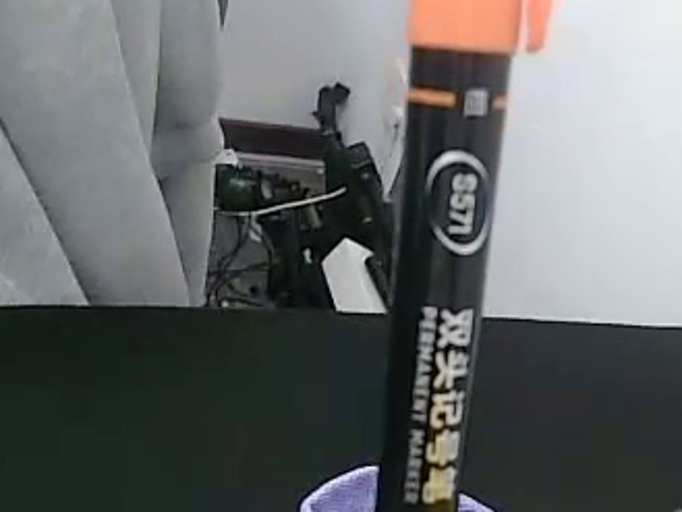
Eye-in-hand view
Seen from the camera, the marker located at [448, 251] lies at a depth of 120 millimeters.
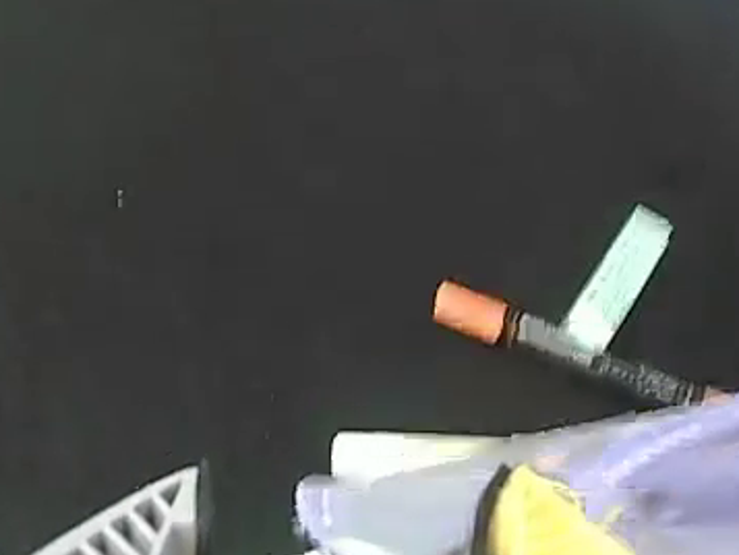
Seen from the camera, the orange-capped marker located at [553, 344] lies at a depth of 357 millimeters.
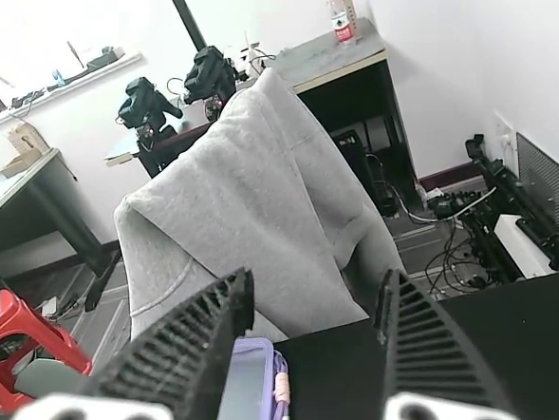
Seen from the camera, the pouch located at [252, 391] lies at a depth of 486 millimeters.
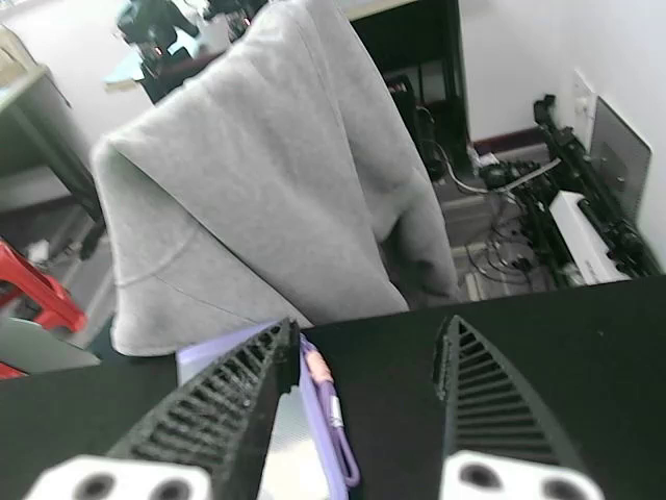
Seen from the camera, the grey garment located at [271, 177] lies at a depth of 437 millimeters.
